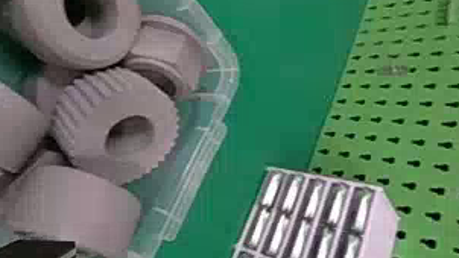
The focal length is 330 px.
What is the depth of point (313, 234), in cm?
53.3
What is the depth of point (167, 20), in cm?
32.6
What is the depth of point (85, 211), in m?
0.24
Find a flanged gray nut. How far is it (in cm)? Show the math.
Pixel: (166, 55)
Edge pixels: (136, 41), (202, 71)
Apparent size = √((202 - 136)² + (71 - 41)²) = 72 px
Real size ≈ 7.5 cm
Distance = focal length × real size / apparent size = 330 × 7.5 / 72 = 34.4 cm
